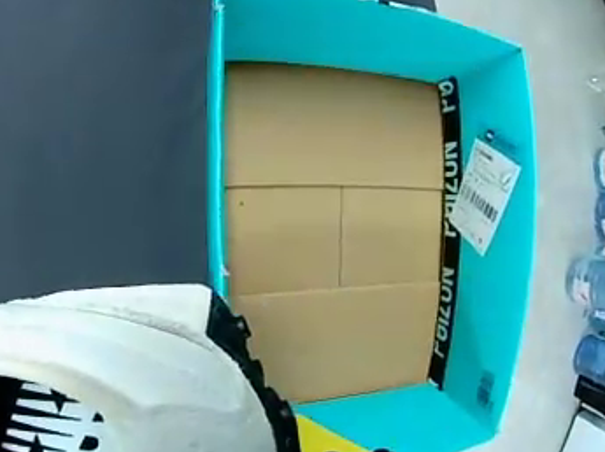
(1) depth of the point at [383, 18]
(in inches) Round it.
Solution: Somewhere near 11 inches.
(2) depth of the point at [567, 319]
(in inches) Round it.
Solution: Somewhere near 67 inches.
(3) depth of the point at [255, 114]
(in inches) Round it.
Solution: Somewhere near 15 inches.
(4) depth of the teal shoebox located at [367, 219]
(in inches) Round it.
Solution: Somewhere near 16 inches.
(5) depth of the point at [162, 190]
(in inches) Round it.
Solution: Somewhere near 14 inches.
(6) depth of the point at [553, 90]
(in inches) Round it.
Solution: Somewhere near 62 inches.
